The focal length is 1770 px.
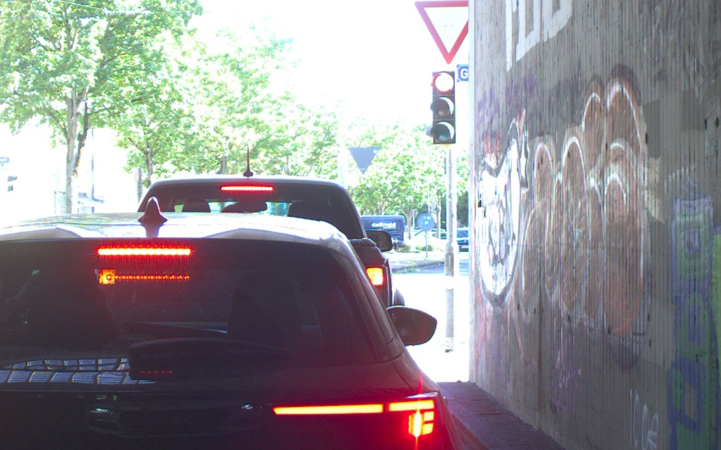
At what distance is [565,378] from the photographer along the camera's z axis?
1152 cm

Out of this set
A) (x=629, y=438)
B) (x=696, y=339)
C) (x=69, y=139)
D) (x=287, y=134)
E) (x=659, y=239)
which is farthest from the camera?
(x=287, y=134)

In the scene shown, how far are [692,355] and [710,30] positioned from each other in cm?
145

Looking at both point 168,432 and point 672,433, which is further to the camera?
point 672,433

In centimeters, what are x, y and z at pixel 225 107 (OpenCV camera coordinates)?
(-498, -431, 6535)

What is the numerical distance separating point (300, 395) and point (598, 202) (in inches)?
243

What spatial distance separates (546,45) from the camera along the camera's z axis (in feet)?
40.2

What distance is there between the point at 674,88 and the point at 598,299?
2288 millimetres

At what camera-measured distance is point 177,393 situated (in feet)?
14.4

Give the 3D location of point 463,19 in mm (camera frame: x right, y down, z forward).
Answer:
(1139, -2269, 19693)

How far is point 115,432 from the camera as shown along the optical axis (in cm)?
426

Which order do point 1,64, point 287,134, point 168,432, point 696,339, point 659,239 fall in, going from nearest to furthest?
point 168,432, point 696,339, point 659,239, point 1,64, point 287,134

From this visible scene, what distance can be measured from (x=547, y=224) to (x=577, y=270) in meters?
1.25

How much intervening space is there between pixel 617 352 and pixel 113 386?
5687 mm

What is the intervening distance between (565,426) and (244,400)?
7.43m

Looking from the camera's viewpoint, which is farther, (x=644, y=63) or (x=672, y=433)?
(x=644, y=63)

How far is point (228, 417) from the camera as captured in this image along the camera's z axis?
4.32 metres

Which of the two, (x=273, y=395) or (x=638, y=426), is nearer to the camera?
(x=273, y=395)

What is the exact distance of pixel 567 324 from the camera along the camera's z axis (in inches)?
452

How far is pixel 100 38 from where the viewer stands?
53.8m

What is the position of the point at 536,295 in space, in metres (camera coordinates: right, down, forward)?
(1.27, 0.51, 12.74)

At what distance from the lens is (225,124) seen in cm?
6657

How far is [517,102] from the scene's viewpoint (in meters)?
13.8
